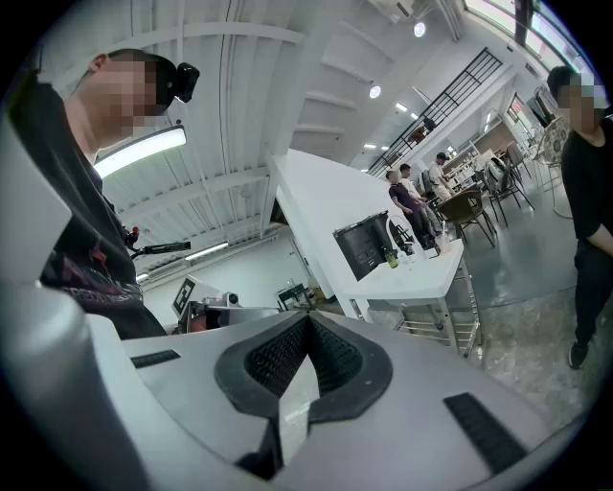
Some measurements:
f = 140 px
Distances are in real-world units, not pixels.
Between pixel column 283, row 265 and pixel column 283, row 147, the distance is 3.67 m.
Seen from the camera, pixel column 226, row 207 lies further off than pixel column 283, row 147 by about 1.00 m.
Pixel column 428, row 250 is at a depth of 0.70 m.
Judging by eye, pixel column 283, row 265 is 4.74 m from the camera.
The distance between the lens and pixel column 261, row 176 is 2.17 m.
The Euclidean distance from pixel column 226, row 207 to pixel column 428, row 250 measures 3.26 m.
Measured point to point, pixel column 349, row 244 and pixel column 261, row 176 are 1.73 m apart.
